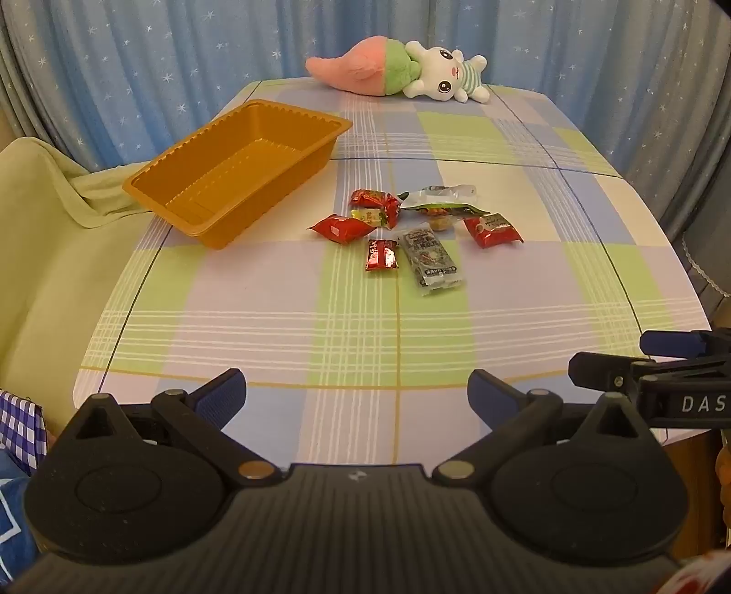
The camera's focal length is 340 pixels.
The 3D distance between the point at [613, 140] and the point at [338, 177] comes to 95.9 cm.
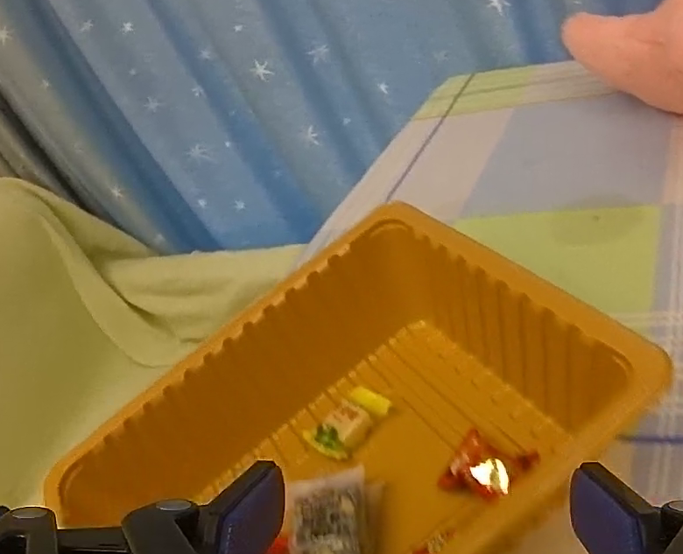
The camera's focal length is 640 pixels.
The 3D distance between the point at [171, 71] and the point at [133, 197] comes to 29.3 cm.
